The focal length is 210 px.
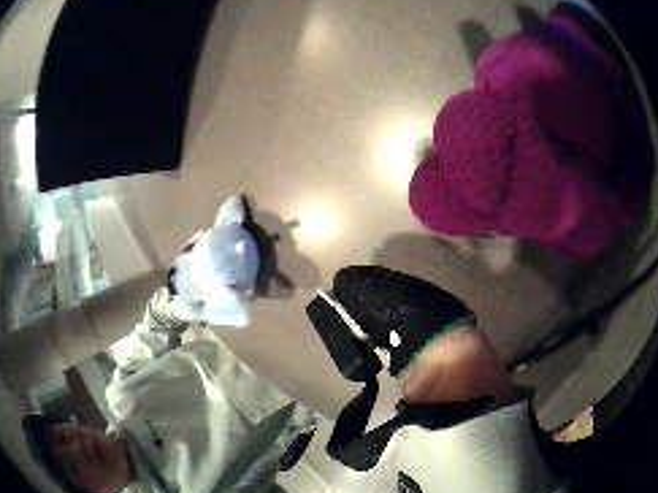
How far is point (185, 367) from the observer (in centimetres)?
35.7

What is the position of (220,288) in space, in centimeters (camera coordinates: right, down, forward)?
(-6.0, 2.4, 10.7)

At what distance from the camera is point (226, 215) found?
4.86 inches

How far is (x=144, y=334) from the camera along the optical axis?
379 millimetres

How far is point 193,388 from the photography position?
32.9 centimetres

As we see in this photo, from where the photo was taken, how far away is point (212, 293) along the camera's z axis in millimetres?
110

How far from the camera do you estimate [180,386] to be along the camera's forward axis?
32.1 cm

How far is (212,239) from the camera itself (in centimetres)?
11.0

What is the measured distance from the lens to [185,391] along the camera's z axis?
0.317 metres

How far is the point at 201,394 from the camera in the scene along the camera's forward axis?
0.328m
